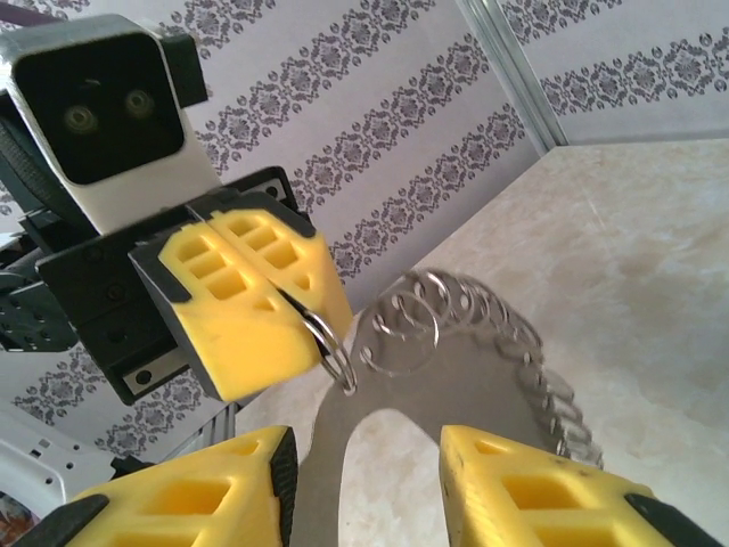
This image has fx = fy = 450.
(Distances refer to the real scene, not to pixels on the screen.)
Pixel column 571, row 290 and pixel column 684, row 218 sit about 127 mm from each other.
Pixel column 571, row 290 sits 462 mm from the camera.
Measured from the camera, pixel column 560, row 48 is 660 mm away.
